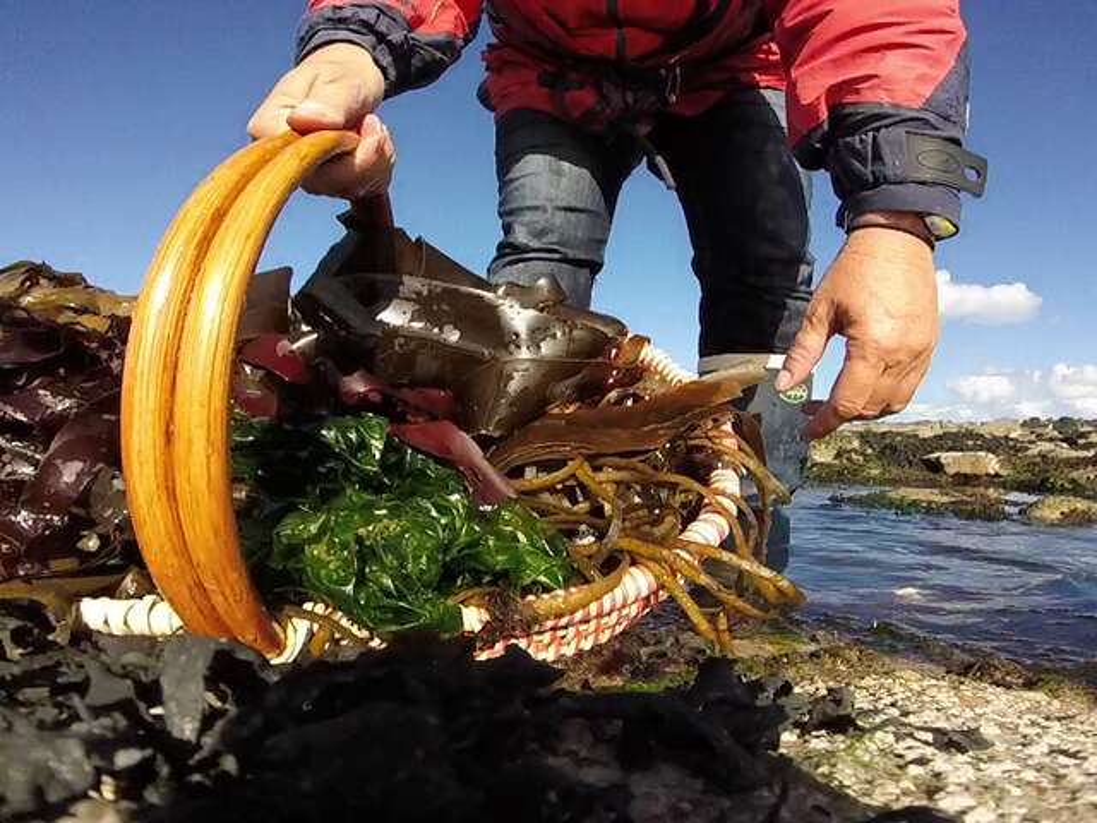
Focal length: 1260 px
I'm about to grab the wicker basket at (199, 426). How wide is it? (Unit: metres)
Maybe 0.368 m.

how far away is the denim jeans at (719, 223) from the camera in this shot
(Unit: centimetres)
Depth: 146.5 cm.

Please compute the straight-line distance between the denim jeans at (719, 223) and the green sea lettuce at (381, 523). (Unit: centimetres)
roughly 73.5 cm

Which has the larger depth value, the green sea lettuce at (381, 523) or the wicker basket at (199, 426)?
The green sea lettuce is the more distant one.

